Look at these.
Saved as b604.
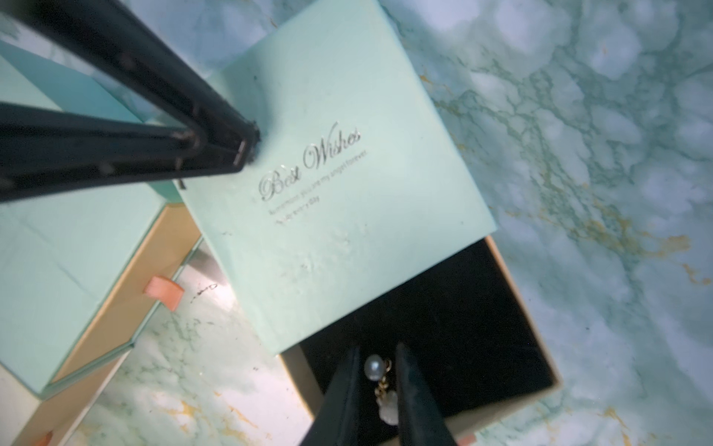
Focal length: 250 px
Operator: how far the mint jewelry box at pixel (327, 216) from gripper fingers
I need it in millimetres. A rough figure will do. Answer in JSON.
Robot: {"value_mm": 54}
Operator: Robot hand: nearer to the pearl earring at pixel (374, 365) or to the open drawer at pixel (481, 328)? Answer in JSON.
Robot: {"value": "pearl earring"}
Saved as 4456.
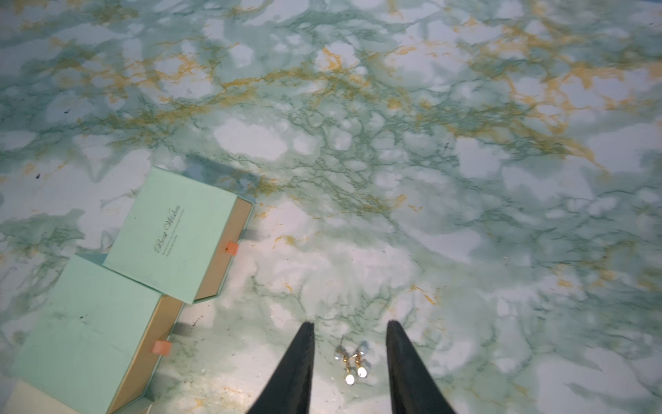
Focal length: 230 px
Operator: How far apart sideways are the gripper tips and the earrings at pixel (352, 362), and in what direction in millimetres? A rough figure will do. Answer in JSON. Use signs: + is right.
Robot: {"right_mm": 7}
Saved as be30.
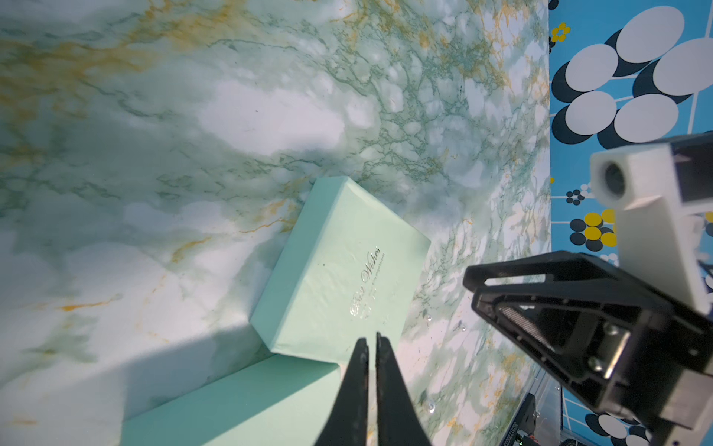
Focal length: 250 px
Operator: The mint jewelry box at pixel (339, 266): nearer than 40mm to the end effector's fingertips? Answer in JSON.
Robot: {"value": false}
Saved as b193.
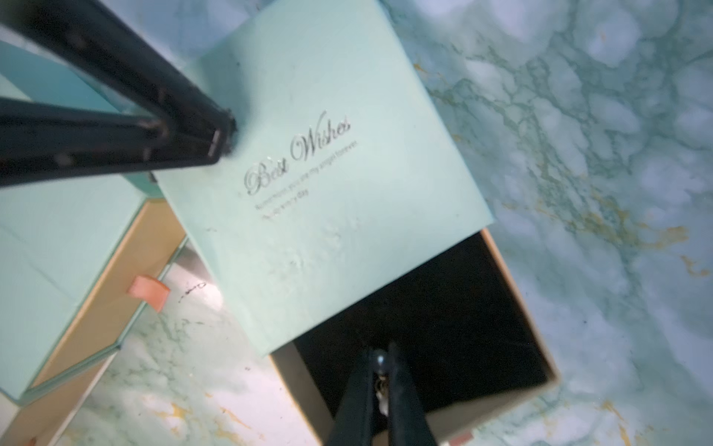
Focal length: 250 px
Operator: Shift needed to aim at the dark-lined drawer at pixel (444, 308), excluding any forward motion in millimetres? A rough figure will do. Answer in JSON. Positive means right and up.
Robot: {"right_mm": 26, "up_mm": 22}
